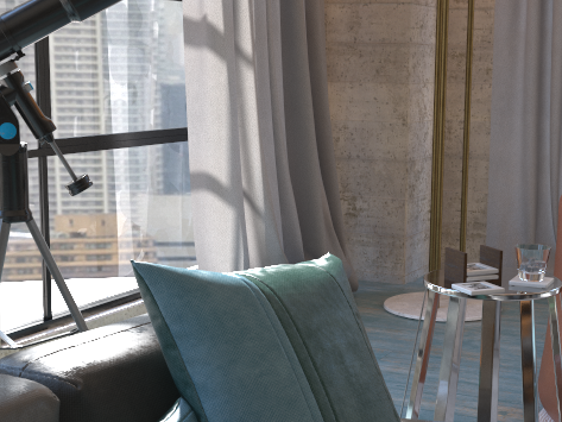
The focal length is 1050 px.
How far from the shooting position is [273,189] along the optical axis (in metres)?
4.74

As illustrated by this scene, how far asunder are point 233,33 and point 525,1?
178cm

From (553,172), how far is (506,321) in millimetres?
976

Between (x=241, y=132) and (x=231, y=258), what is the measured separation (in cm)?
54

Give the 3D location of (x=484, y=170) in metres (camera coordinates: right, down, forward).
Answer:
(1.12, -0.22, 5.76)

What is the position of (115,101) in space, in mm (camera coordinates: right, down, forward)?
(-642, -427, 4231)

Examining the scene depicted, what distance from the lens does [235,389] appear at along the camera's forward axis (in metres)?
1.67

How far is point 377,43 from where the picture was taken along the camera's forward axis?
542cm

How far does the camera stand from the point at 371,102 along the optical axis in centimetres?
547

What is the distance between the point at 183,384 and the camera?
1710 millimetres

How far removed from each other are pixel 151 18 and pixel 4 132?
1781mm

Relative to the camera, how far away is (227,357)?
169cm

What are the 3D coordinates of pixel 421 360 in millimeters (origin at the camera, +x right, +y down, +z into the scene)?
(354, 379, 2638)

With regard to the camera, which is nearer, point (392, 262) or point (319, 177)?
point (319, 177)

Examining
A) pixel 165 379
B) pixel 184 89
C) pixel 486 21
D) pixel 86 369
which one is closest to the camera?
pixel 86 369

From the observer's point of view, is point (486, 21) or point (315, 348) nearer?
point (315, 348)

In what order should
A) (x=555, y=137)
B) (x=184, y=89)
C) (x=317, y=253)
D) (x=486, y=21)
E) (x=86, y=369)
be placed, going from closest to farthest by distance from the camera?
(x=86, y=369), (x=184, y=89), (x=317, y=253), (x=555, y=137), (x=486, y=21)

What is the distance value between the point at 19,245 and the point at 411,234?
237 cm

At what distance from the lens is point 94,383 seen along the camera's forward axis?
1666 mm

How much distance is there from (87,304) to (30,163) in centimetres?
64

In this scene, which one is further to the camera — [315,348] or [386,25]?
[386,25]

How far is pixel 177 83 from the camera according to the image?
4.60 metres

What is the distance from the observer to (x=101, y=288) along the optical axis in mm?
4232
